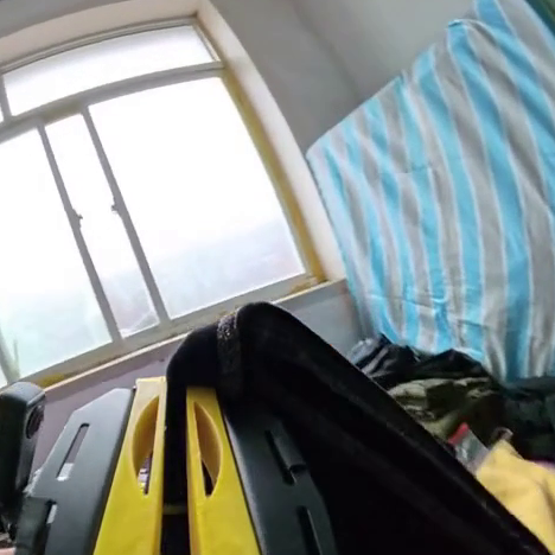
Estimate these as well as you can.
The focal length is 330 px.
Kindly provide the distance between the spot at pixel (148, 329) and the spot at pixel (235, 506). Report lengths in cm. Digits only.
151.9
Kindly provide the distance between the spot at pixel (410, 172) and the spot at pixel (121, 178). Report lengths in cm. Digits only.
126.4
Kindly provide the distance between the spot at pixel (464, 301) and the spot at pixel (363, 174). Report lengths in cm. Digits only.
62.9
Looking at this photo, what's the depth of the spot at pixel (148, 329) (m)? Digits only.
1.452
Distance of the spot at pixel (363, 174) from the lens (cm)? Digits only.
140.6
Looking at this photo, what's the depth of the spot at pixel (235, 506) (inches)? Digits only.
2.5
